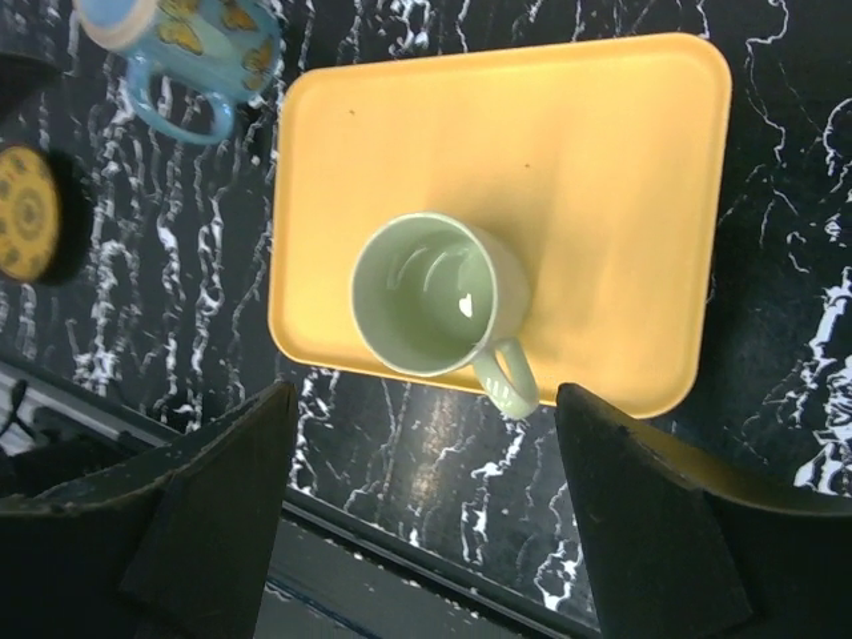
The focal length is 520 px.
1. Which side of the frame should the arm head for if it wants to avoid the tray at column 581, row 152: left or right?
left
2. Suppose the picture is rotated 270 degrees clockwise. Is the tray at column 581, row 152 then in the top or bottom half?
top
